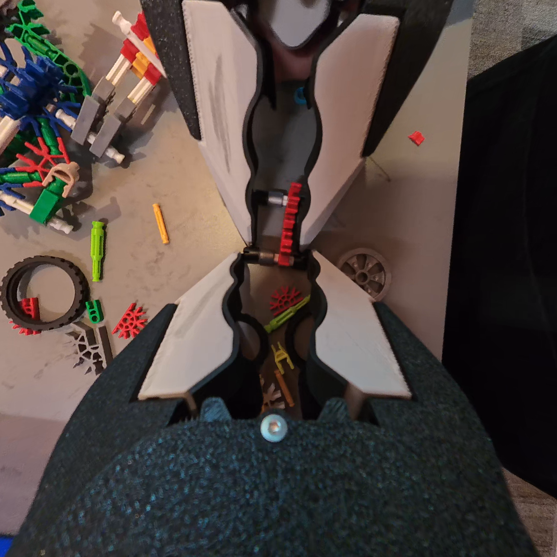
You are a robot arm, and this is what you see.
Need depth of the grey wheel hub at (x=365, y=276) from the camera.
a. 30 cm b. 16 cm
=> b
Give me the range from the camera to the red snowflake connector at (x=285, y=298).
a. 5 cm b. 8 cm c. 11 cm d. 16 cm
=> d
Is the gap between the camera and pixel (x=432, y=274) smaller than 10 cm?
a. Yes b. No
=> b
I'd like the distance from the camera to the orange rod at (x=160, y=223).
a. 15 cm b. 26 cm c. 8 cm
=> a
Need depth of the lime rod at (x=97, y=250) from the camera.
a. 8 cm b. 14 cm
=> b
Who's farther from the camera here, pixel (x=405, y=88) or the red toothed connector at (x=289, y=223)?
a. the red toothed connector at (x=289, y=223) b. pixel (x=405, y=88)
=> a
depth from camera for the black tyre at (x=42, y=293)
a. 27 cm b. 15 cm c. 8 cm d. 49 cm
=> b
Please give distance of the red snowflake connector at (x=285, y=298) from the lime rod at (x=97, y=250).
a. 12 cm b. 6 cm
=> a
